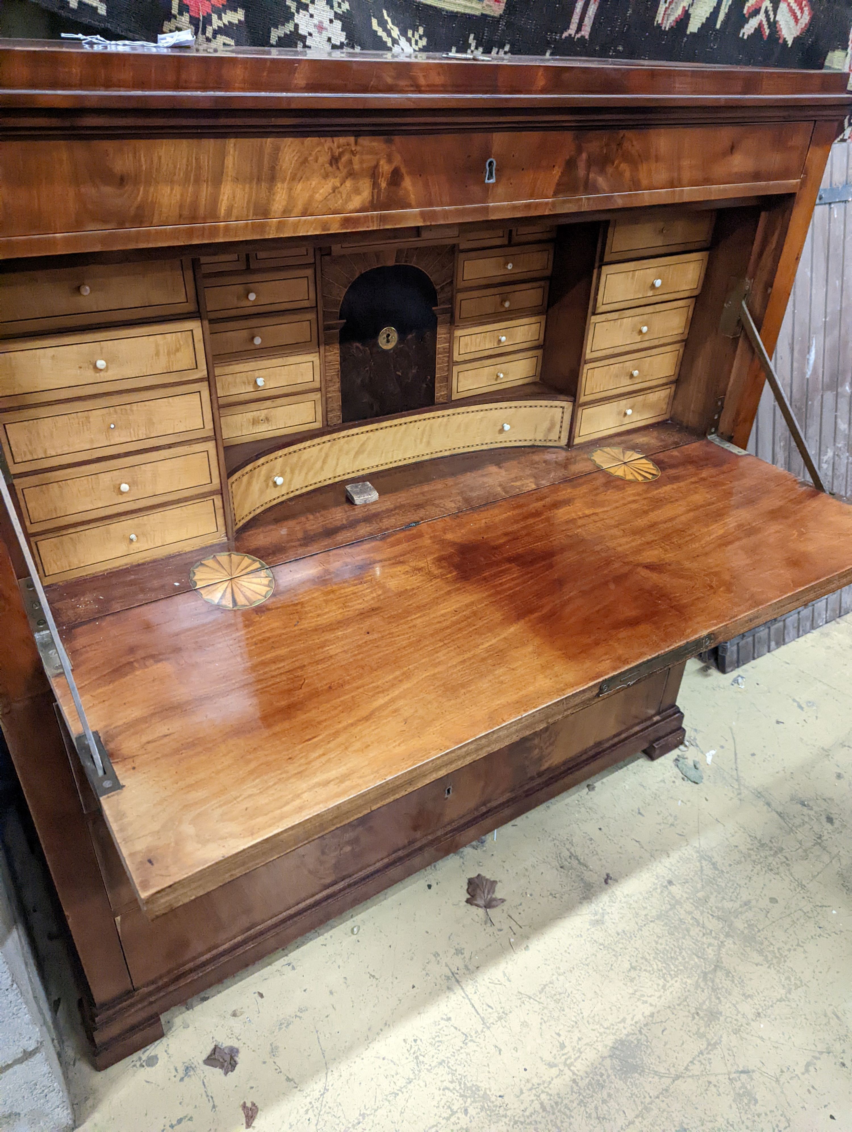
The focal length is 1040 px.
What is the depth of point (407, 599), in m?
1.174
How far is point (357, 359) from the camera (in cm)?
133.0
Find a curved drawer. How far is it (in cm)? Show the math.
Position in the image: (394, 448)
Edges: (231, 486), (570, 408)
Apparent span = sqrt((570 - 231)^2 + (486 - 408)^2) = 348 px
True span ≈ 46.4 cm
Distance = focal length * true span / apparent span = 1040 * 46.4 / 348 = 138.7 cm
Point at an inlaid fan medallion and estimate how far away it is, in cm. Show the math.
Position in the image: (232, 581)
Edges: (189, 576), (274, 584)
Apparent span = sqrt((274 - 189)^2 + (584 - 576)^2) = 85 px
True span ≈ 9.7 cm
Distance = focal length * true span / apparent span = 1040 * 9.7 / 85 = 118.7 cm
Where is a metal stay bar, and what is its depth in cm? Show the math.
Position in the image: (754, 336)
Edges: (731, 293), (826, 493)
Apparent span = sqrt((826 - 731)^2 + (493 - 293)^2) = 221 px
True span ≈ 30.6 cm
Distance = focal length * true span / apparent span = 1040 * 30.6 / 221 = 144.0 cm
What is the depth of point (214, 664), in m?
1.080
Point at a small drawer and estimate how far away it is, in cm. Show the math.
Position in the image: (117, 487)
Edges: (22, 507), (216, 464)
Apparent span = sqrt((216 - 22)^2 + (507 - 464)^2) = 199 px
True span ≈ 21.9 cm
Distance = focal length * true span / apparent span = 1040 * 21.9 / 199 = 114.5 cm
